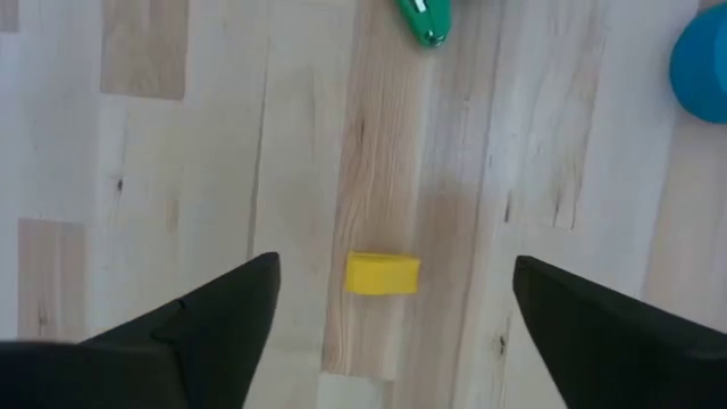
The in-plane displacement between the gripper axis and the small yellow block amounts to 0.001 m left and 0.043 m down.
